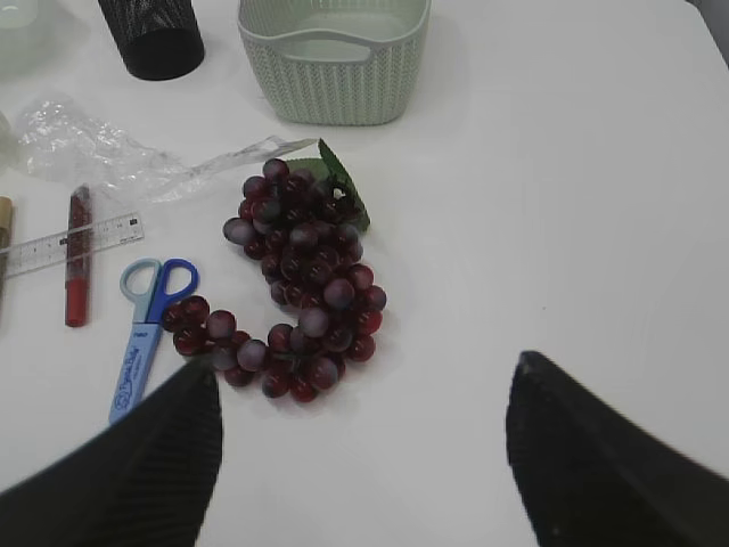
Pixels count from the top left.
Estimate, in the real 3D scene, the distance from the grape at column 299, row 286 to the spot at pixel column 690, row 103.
approx 39.3 cm
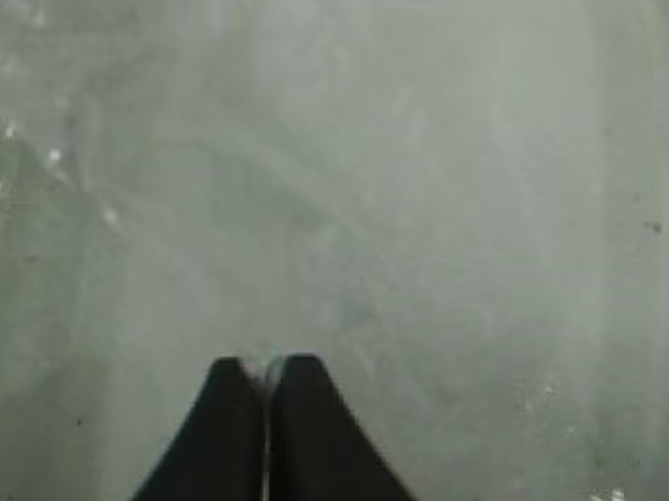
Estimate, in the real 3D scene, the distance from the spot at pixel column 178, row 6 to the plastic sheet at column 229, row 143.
approx 2.7 cm
